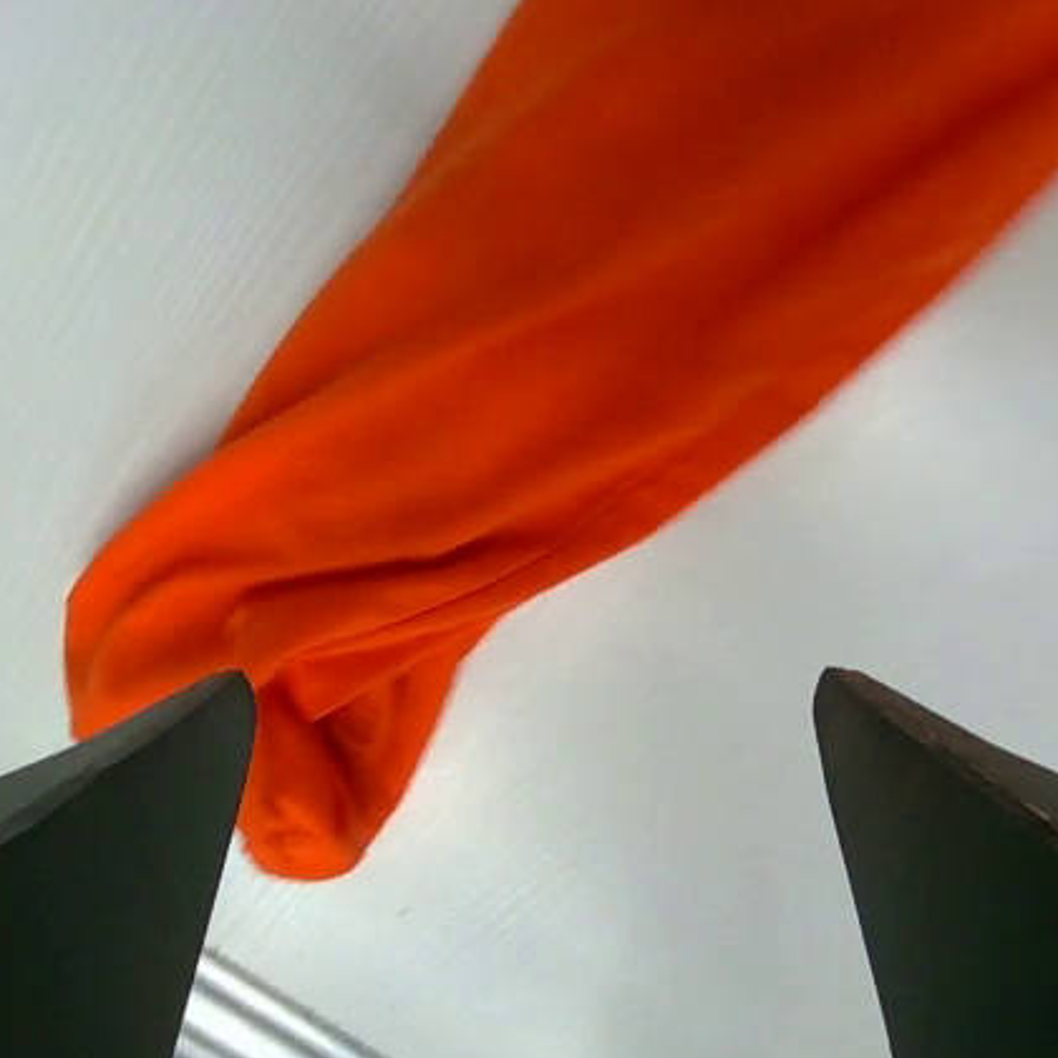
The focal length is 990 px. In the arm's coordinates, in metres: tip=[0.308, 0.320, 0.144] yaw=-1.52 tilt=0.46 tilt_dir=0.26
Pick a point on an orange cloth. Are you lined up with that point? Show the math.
Orange cloth: at (706, 172)
Spot straight below the gripper: (578, 471)
Offset right in the picture ≈ 0.027 m
Offset up in the picture ≈ 0.069 m
Picture right, in the arm's axes = (cos(yaw), sin(yaw)) = (cos(-1.52), sin(-1.52)) = (0.051, -0.999)
Picture up, in the arm's axes = (-sin(yaw), cos(yaw)) = (0.999, 0.051)
Move = offset right × picture right + offset up × picture up = 0.027 × (0.051, -0.999) + 0.069 × (0.999, 0.051) = (0.070, -0.023) m
New position = tip + move = (0.308, 0.320) + (0.070, -0.023) = (0.378, 0.297) m
Length of the move = √(0.070² + (-0.023)²) = 0.074 m
Lined up (within 0.02 m)? 0.074 ≥ 0.02, so no
